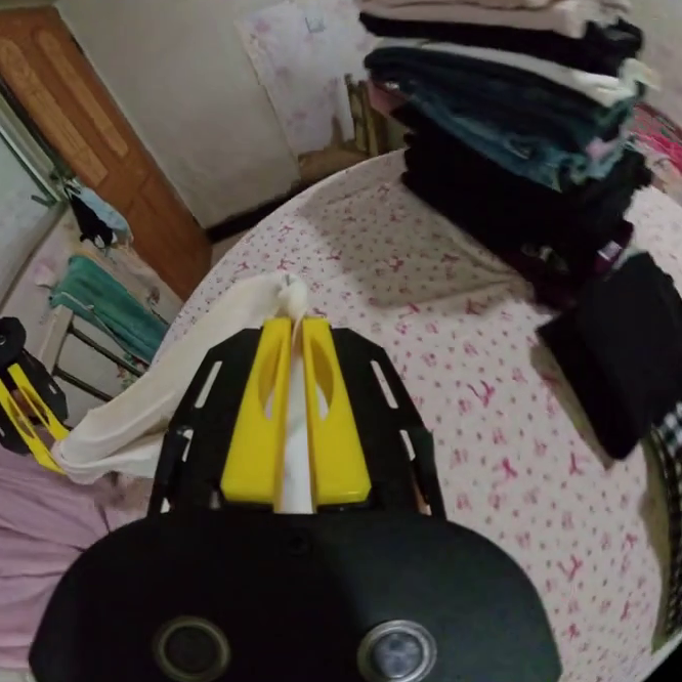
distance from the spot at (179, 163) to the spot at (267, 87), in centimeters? I get 84.0 cm.
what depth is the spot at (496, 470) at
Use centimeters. I'd say 33.7 cm.
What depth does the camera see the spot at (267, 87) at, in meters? Maybe 1.359 m.
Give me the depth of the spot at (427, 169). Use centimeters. Approximately 51.0 cm.
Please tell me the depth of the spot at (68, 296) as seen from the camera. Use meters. The camera is 0.650 m from the spot at (68, 296).
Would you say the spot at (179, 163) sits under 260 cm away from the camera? Yes
